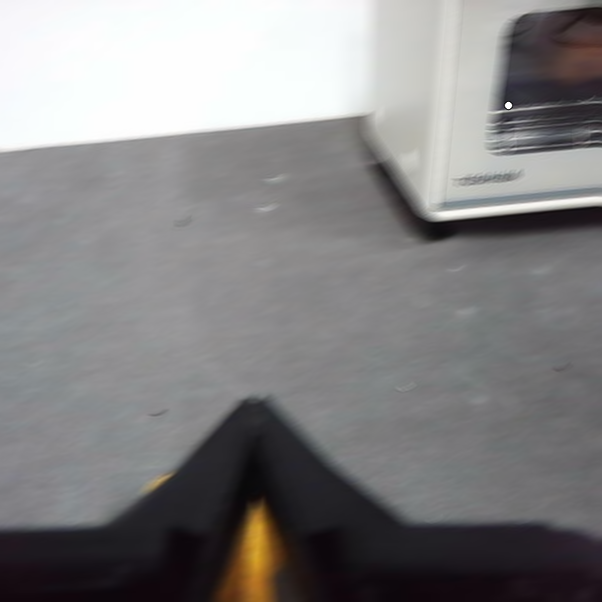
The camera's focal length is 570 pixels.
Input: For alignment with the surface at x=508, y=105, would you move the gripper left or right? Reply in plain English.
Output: Right, I think.
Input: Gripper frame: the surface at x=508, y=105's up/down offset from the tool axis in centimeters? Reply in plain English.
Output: Go 6.0 cm up.
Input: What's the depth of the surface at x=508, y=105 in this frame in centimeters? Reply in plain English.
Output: Close to 37.0 cm.
